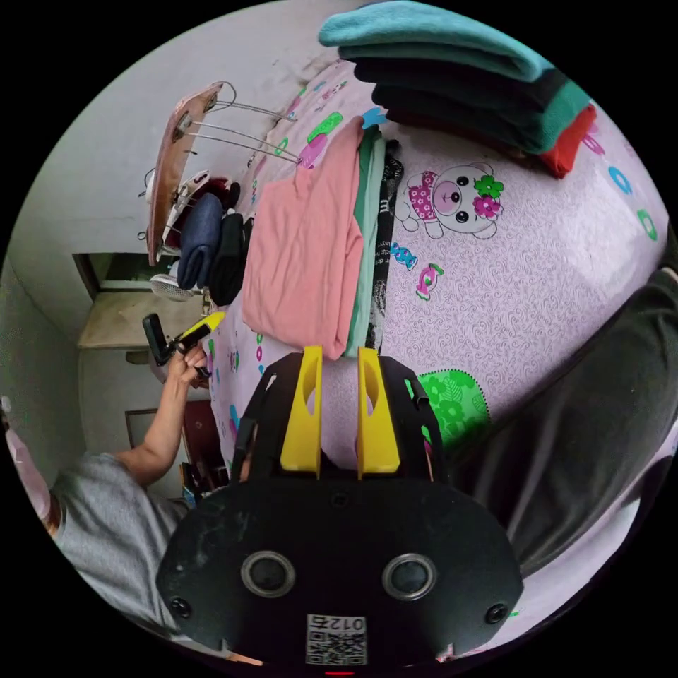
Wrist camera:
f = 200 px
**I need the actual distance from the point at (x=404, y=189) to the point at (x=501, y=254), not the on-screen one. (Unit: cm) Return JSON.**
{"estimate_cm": 19.3}

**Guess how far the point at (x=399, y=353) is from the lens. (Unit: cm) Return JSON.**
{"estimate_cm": 28.5}

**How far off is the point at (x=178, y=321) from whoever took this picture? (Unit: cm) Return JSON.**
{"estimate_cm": 208.3}

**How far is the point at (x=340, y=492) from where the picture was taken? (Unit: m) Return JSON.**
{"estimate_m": 0.047}

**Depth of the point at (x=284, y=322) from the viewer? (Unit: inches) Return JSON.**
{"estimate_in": 14.3}

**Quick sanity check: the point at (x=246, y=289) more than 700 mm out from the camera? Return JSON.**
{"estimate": false}

